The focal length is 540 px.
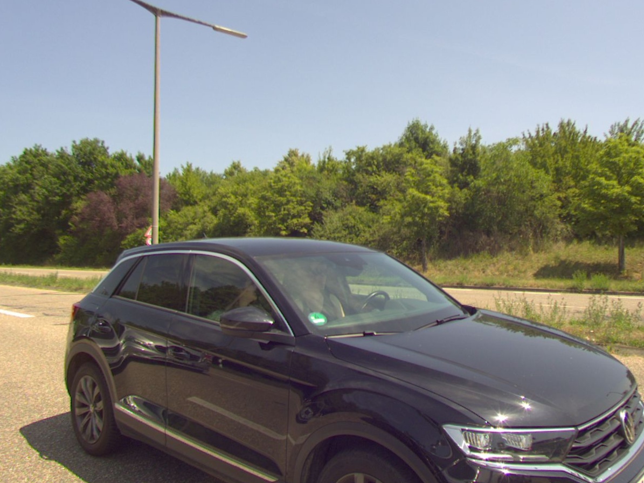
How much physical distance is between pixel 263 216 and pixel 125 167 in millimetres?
23323

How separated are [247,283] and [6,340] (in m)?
7.43

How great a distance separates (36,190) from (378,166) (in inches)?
1454

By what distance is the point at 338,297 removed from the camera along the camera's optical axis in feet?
13.6

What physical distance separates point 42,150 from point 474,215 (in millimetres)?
54826

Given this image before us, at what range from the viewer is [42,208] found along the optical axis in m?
60.1

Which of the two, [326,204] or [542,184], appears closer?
[542,184]

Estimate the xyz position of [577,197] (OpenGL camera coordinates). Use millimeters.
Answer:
(14380, 2383, -29491)

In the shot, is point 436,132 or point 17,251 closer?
point 436,132

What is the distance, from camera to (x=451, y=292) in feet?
12.1

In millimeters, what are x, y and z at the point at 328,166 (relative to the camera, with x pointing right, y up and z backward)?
(529, 5677, -41583)

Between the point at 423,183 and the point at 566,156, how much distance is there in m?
9.01

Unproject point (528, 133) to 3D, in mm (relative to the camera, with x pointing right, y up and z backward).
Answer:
(12384, 6268, -31557)

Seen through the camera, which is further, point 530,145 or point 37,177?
point 37,177

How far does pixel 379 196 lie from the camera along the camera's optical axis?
114ft

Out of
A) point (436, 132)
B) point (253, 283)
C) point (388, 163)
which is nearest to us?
point (253, 283)

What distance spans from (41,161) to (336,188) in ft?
139

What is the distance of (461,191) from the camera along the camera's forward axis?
31.2 m

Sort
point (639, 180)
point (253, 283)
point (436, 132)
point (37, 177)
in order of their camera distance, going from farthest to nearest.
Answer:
1. point (37, 177)
2. point (436, 132)
3. point (639, 180)
4. point (253, 283)

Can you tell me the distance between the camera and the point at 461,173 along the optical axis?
31788 millimetres

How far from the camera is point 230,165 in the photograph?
59879mm

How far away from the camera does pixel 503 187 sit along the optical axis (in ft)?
98.5

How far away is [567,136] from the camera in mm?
31338
